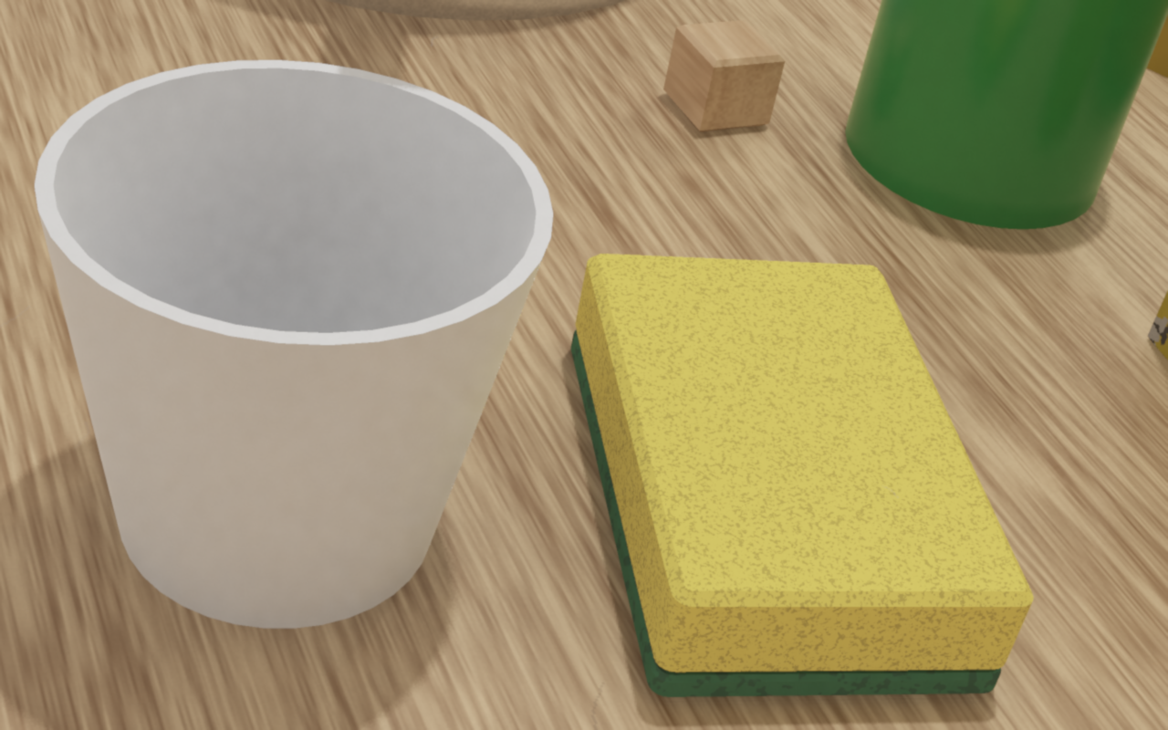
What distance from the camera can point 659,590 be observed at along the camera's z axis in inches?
12.96

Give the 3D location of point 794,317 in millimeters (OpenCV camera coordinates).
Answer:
(46, -11, 391)

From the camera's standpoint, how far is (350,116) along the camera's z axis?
0.346 metres

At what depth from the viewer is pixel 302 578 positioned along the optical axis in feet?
1.058

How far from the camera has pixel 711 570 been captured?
12.76 inches

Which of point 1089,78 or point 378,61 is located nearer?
point 1089,78

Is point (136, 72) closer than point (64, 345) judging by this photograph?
No

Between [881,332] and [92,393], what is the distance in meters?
0.172

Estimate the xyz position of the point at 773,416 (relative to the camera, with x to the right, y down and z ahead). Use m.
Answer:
(0.038, 0.010, 0.362)

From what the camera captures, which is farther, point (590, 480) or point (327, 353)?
point (590, 480)

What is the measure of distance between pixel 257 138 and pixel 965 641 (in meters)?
0.166

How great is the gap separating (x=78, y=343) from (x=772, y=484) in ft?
0.435

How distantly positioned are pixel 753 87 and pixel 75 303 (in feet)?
0.835

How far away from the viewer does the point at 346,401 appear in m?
0.288

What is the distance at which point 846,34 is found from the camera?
1.861ft

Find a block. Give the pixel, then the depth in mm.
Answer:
(723, 75), 492 mm

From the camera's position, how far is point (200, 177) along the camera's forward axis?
13.54 inches

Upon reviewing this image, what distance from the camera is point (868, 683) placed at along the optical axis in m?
0.340
